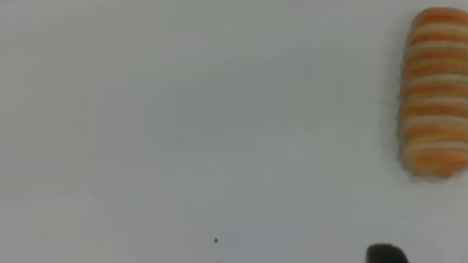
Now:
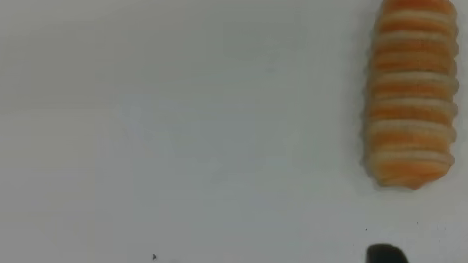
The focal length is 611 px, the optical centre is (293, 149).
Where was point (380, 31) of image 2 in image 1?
[411, 44]
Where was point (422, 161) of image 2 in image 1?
[450, 150]
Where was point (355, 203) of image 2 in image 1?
[392, 193]
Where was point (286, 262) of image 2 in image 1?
[331, 245]
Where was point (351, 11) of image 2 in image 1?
[386, 29]
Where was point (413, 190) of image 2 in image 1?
[444, 180]
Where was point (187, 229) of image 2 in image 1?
[243, 217]
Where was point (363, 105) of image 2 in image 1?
[398, 109]
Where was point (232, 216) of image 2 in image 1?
[282, 205]
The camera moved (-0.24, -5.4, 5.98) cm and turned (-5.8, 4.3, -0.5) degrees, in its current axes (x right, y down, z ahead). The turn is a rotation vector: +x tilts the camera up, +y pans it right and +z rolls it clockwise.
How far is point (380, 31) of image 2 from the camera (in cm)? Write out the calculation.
Same point in image 1: (411, 44)
Lens distortion: small
Without the rotation = (411, 44) rotated by (5.8, -4.3, 0.5) degrees = (367, -19)
Disparity in y = -19 − 31 = -50 px
Pixels from centre = -19 − 149 = -168 px
Depth = (focal length × move down − pixels from centre × move ahead) / disparity = (611 × (-5.4) − (-168) × 5.98) / (-50) = (-3299.4 − (-1004.64)) / (-50) = -2294.76 / (-50) = 45.9 cm
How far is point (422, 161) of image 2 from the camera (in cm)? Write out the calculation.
Same point in image 1: (450, 150)
Lens distortion: small
Without the rotation = (450, 150) rotated by (5.8, -4.3, 0.5) degrees = (403, 90)
Disparity in y = 90 − 161 = -71 px
Pixels from centre = 90 − 149 = -59 px
Depth = (focal length × move down − pixels from centre × move ahead) / disparity = (611 × (-5.4) − (-59) × 5.98) / (-71) = (-3299.4 − (-352.82)) / (-71) = -2946.58 / (-71) = 41.5 cm
